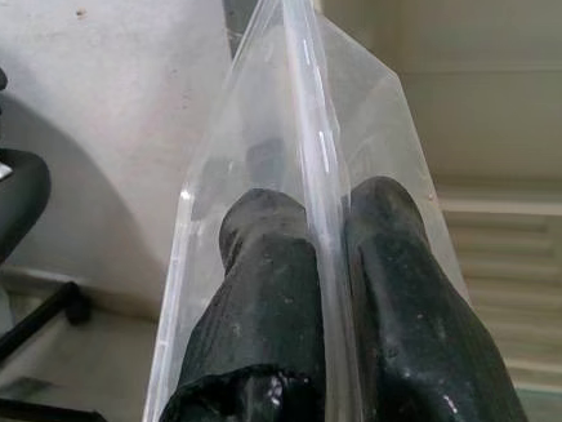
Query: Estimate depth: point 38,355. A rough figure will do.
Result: 41 inches
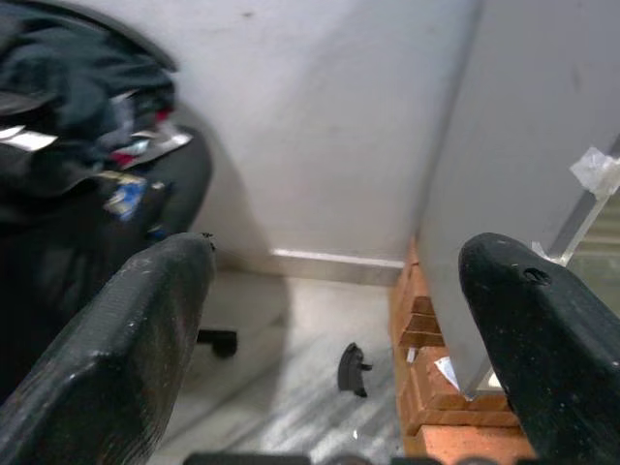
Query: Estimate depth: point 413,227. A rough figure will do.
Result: 37 inches
